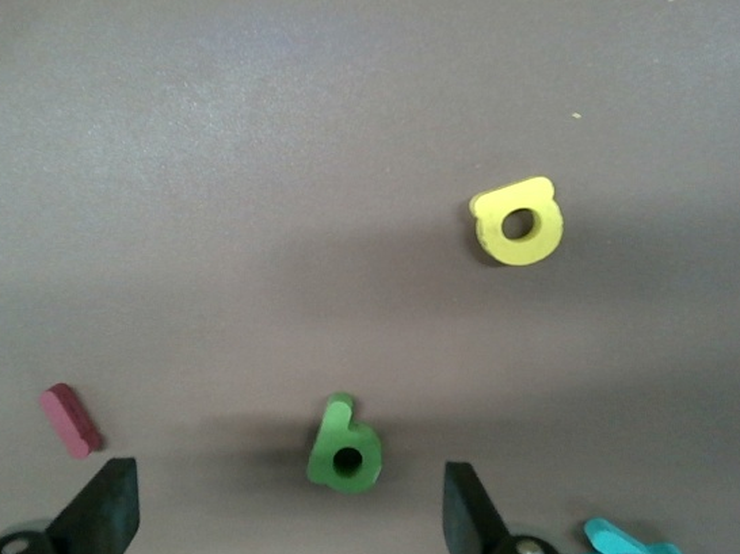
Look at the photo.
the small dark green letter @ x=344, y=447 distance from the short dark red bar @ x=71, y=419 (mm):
100
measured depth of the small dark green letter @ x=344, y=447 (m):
0.187
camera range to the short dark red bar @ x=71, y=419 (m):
0.190
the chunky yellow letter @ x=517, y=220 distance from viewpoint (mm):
167
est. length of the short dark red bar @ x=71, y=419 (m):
0.028
